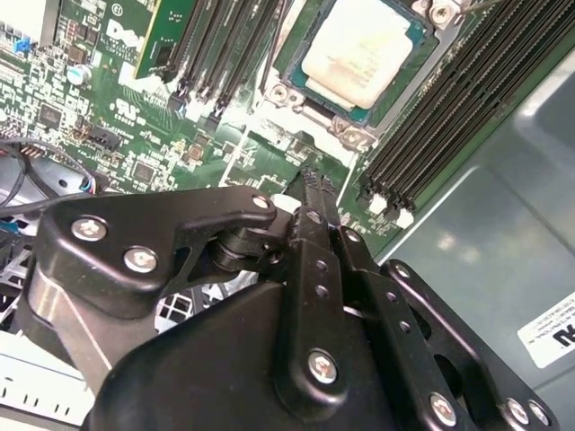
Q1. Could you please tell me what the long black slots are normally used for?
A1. Holding memory modules

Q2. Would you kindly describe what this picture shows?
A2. A black mechanical gripper reaches over a green circuit board with a metal-topped chip and long black slots, next to a grey metal panel.

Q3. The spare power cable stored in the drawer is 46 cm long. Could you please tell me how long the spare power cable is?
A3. 46 cm

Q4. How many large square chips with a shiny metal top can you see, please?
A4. Just one

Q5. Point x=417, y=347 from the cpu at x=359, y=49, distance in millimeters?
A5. 141

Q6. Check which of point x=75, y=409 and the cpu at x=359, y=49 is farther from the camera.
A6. point x=75, y=409

